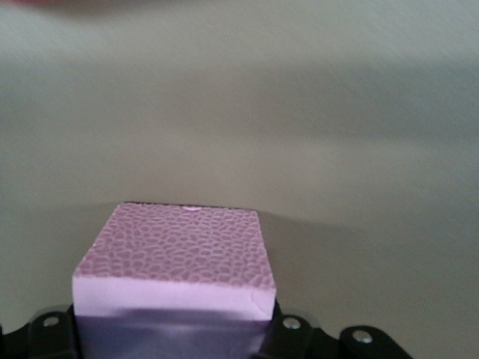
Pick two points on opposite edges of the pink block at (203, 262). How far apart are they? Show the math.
True size: about 5.8 cm
Opposite edges: (83, 259), (269, 264)
Size in pixels = sqrt((269 - 83)^2 + (264 - 259)^2) = 186 px
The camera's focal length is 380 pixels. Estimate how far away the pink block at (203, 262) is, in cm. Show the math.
Distance from the camera = focal length * true size / size in pixels = 380 * 5.8 / 186 = 11.8 cm
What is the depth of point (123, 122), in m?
0.16
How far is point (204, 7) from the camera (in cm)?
14.3
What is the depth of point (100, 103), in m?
0.15
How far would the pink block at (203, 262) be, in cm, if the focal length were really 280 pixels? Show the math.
Distance from the camera = focal length * true size / size in pixels = 280 * 5.8 / 186 = 8.7 cm
